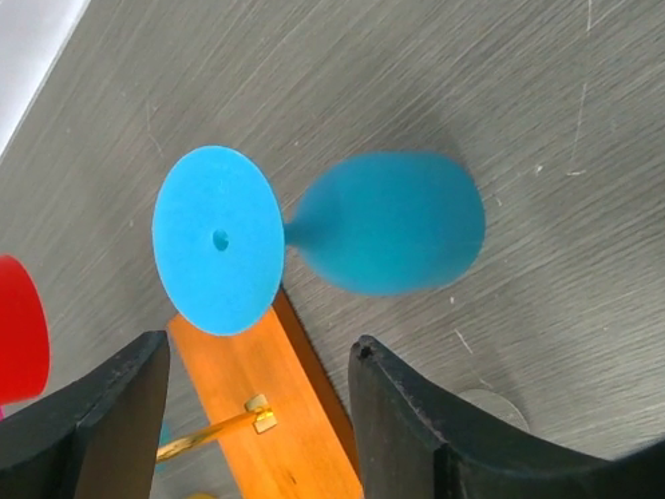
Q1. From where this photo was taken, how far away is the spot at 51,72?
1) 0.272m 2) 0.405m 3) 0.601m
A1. 3

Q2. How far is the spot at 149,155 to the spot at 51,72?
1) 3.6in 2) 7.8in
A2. 2

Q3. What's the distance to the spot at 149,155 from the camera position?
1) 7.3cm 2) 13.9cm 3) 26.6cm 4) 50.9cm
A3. 4

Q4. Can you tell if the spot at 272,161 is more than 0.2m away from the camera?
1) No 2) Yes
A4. 2

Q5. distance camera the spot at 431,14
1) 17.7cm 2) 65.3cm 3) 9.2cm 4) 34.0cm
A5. 4

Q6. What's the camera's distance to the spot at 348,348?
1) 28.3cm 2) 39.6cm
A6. 2

